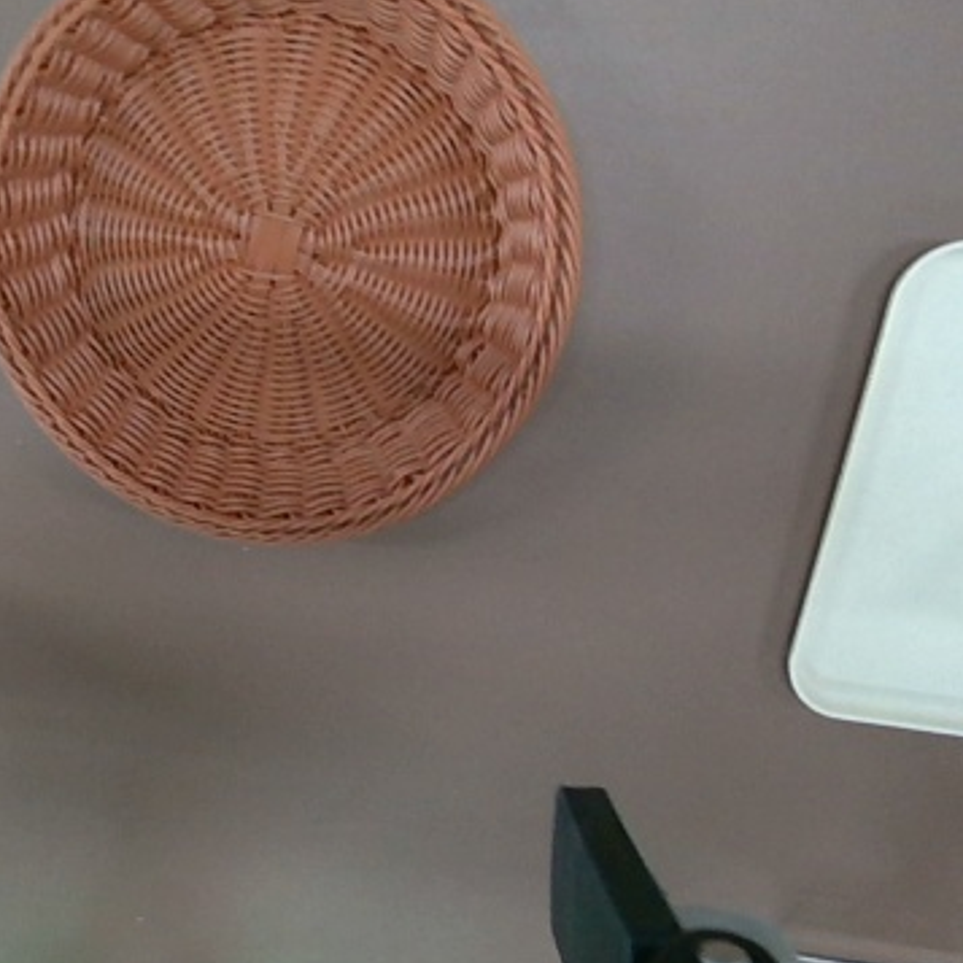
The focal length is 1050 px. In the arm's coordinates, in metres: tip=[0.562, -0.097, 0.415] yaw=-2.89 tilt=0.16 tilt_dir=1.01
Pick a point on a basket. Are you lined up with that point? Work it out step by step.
Basket: at (271, 222)
Going straight down, the gripper lands at: (392, 358)
Gap right in the picture ≈ -0.062 m
Gap up in the picture ≈ 0.070 m
Picture right, in the arm's axes = (cos(yaw), sin(yaw)) = (cos(-2.89), sin(-2.89)) = (-0.969, -0.249)
Picture up, in the arm's axes = (-sin(yaw), cos(yaw)) = (0.249, -0.969)
Move = gap right · picture right + gap up · picture up = -0.062 · (-0.969, -0.249) + 0.070 · (0.249, -0.969) = (0.078, -0.052) m
New position = tip + move = (0.562, -0.097) + (0.078, -0.052) = (0.640, -0.149) m
Distance to move = √(0.078² + (-0.052)²) = 0.094 m
Lined up (within 0.02 m)? 0.094 ≥ 0.02, so no
